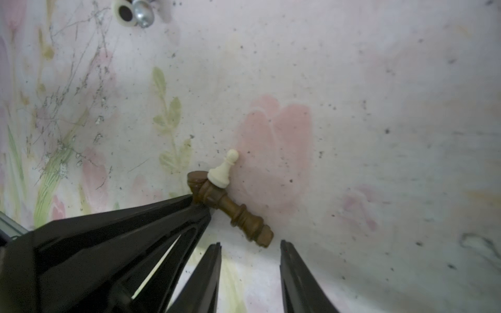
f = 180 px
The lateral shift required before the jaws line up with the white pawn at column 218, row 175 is 21 millimeters left.
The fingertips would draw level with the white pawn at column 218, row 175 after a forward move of 36 millimeters.
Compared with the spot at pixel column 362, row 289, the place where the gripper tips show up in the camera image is higher.
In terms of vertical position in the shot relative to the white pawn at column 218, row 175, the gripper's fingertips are further down.
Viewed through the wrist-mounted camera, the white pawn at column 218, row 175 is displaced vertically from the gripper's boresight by 23 millimeters up.
